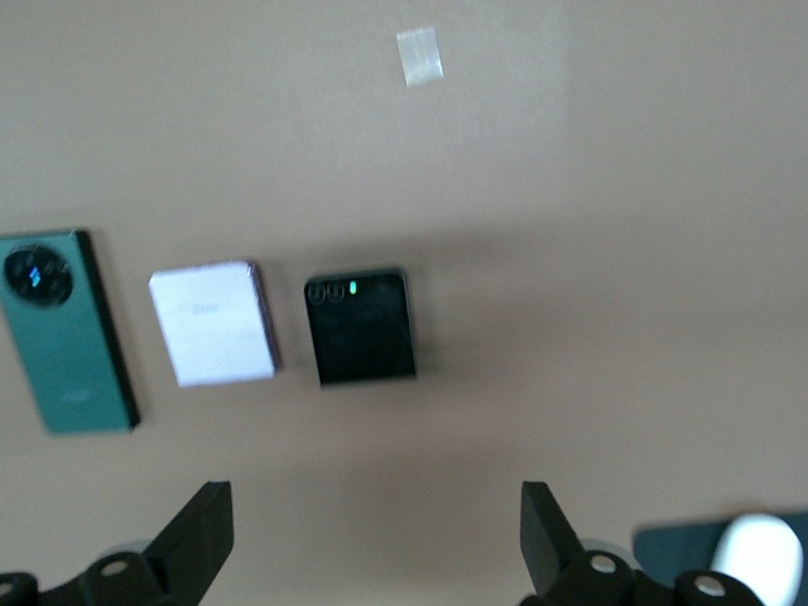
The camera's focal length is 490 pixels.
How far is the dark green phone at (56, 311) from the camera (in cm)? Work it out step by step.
Physical span ~ 15.3 cm
Endpoints: (35, 234), (90, 431)
Span in the image = sqrt((90 - 35)**2 + (431 - 234)**2) = 205 px
Distance = focal length * physical span / span in the image = 490 * 15.3 / 205 = 36.6 cm
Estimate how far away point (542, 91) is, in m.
0.31
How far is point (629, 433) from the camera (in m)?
0.38
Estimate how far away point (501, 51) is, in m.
0.30
